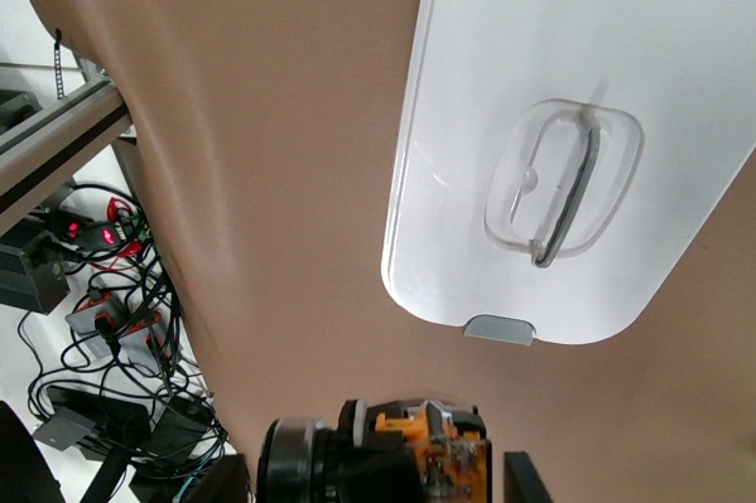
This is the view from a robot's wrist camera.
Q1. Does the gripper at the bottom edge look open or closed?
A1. It looks open, though only part of it is in view.

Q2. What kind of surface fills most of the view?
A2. A smooth, plain brown surface

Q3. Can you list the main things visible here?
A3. There is a white lid-like object with a grey handle, a brown surface, a tangle of black cables with electronic boxes, a metal rail, and part of a black and orange gripper.

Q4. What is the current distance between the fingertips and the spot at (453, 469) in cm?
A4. 2.8

